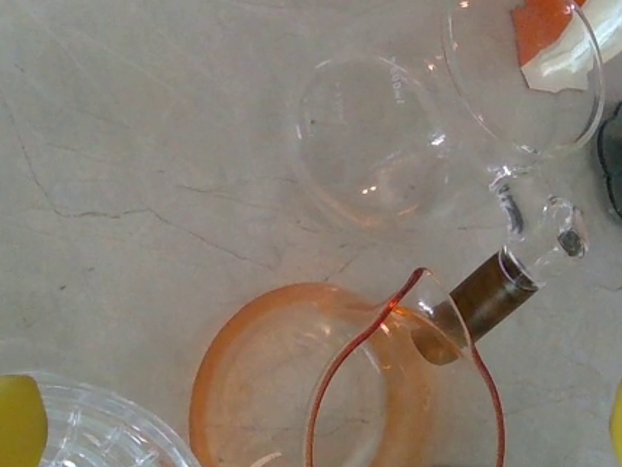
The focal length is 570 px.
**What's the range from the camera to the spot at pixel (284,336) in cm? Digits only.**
25.6

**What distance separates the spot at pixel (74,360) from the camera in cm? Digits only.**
21.9

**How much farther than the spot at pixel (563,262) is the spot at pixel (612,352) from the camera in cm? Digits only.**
15.0

